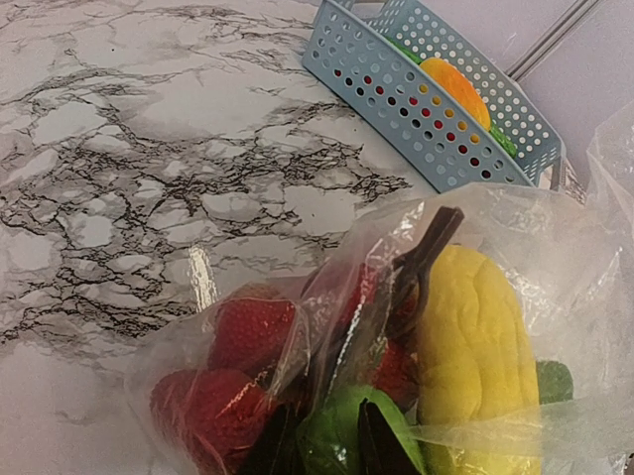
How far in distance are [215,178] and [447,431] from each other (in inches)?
7.87

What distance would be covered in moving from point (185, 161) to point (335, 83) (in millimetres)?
170

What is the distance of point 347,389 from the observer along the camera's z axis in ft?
0.304

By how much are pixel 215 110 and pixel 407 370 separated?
0.761 feet

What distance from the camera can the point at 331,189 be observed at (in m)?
0.257

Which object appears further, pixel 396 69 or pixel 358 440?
pixel 396 69

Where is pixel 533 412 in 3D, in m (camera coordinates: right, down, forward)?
(0.076, 0.061, 0.090)

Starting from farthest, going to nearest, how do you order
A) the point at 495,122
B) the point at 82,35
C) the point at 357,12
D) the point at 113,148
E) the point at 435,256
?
the point at 495,122 > the point at 357,12 > the point at 82,35 > the point at 113,148 > the point at 435,256

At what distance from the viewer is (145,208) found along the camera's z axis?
191 mm

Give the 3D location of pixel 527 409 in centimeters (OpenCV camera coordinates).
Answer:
(7.3, 6.0, 9.0)

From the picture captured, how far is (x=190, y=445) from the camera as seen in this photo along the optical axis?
3.42 inches

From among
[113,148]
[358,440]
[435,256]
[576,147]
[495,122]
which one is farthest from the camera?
[576,147]

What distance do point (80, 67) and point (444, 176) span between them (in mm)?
340

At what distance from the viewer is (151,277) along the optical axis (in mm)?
175

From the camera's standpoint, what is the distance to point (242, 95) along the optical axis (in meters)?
0.266

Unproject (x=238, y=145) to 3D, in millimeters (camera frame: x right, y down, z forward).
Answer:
(-59, -69, 240)

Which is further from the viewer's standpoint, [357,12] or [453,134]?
[357,12]

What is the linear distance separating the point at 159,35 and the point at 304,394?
1.100 feet

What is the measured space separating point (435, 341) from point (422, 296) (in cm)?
1.9

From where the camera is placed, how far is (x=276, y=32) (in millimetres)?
333

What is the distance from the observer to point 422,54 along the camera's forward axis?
15.92 inches

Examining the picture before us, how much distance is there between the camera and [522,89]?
27.32 inches
